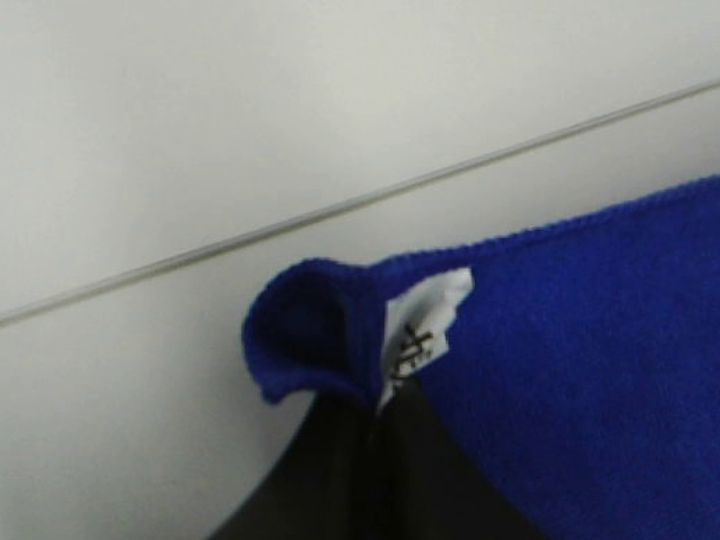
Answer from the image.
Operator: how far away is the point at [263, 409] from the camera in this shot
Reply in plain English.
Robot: Approximately 7.8 inches.
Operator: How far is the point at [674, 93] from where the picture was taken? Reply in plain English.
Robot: Its depth is about 10.1 inches.
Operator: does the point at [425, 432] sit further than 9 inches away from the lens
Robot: No
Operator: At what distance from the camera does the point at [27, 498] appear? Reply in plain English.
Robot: It's roughly 7.3 inches from the lens.
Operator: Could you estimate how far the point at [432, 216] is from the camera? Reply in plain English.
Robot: Depth: 9.0 inches.
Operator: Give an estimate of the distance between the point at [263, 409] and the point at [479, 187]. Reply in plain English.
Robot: Estimated: 4.1 inches.
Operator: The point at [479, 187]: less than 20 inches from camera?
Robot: Yes
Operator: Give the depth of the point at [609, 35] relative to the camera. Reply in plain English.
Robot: It's about 10.4 inches away.
